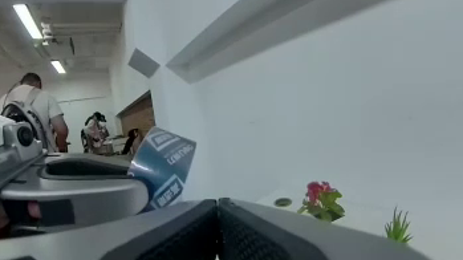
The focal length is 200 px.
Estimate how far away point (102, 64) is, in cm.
446.4
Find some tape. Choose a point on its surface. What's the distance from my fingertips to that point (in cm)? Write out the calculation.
Where the fingertips would meet: pixel (201, 196), depth ≈ 10.7 cm
Tape: pixel (162, 165), depth ≈ 14.4 cm
Ahead = object depth − fingertip depth = 14.4 − 10.7 = 3.7 cm
Right of the fingertips ≈ -3.2 cm
Down from the fingertips ≈ -0.6 cm
Total distance = √(ahead² + right² + down²) = √(3.7² + (-3.2)² + (-0.6)²) = 4.9 cm
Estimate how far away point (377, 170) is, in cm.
44.9
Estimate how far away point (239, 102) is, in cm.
91.8
